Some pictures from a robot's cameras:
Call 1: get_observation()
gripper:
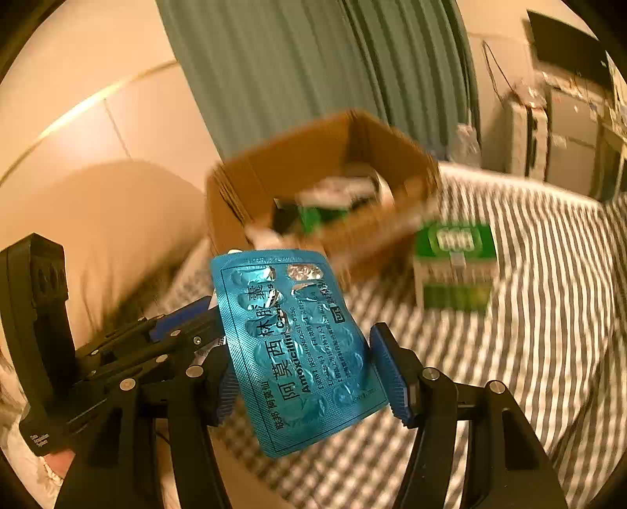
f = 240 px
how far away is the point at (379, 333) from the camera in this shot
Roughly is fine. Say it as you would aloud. One hundred five millimetres
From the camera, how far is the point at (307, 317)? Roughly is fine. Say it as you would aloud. One hundred ten millimetres
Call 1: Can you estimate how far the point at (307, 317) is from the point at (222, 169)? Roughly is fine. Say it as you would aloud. Three hundred twenty-seven millimetres
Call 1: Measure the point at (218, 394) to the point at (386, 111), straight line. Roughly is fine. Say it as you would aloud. Two thousand three hundred twenty-five millimetres
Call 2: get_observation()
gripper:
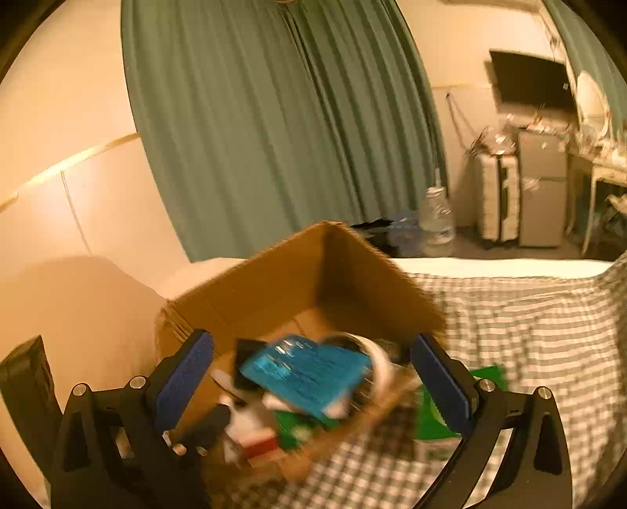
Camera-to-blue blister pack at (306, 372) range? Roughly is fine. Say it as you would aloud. One hundred sixty-seven millimetres
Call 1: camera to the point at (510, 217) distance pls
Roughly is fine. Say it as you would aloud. Three hundred four millimetres
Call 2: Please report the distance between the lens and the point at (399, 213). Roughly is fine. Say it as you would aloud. Two thousand fifty-six millimetres
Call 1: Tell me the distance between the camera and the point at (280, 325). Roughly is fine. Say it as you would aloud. One hundred four millimetres
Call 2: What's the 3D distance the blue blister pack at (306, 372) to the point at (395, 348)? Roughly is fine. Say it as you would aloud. One hundred seventy-six millimetres
